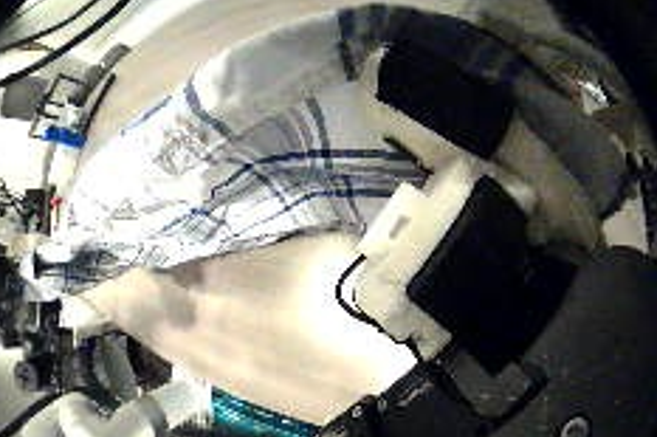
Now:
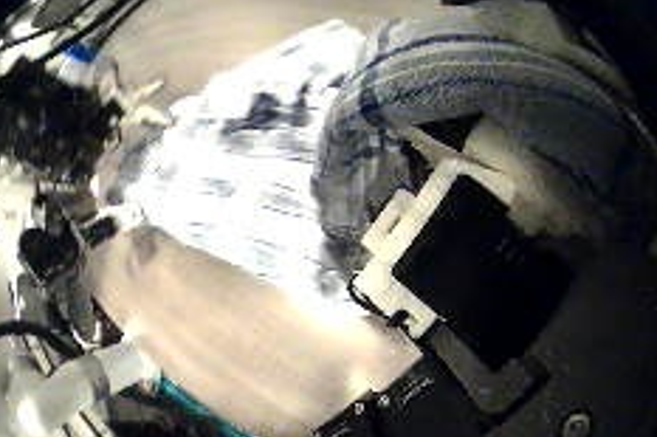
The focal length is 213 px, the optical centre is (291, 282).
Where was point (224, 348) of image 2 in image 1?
[267, 346]
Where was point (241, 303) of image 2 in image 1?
[273, 301]
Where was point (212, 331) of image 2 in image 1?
[255, 334]
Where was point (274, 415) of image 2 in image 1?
[325, 396]
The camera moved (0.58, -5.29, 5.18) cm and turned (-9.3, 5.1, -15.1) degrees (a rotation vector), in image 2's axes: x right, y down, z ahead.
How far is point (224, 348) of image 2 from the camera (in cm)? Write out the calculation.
In image 1: (267, 346)
Lens distortion: small
Without the rotation = (267, 346) rotated by (9.3, -5.1, 15.1) degrees = (238, 300)
Disparity in y = 300 - 348 = -48 px
Pixels from centre = 300 - 282 = 18 px
Depth = (focal length * move down - pixels from centre * move ahead) / disparity = (213 * (-5.29) - 18 * 5.18) / (-48) = (-1126.77 - 93.24) / (-48) = -1220.01 / (-48) = 25.4 cm
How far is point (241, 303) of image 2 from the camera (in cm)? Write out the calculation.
In image 1: (273, 301)
Lens distortion: small
Without the rotation = (273, 301) rotated by (9.3, -5.1, 15.1) degrees = (254, 259)
Disparity in y = 259 - 303 = -44 px
Pixels from centre = 259 - 282 = -23 px
Depth = (focal length * move down - pixels from centre * move ahead) / disparity = (213 * (-5.29) - (-23) * 5.18) / (-44) = (-1126.77 - (-119.14)) / (-44) = -1007.63 / (-44) = 22.9 cm
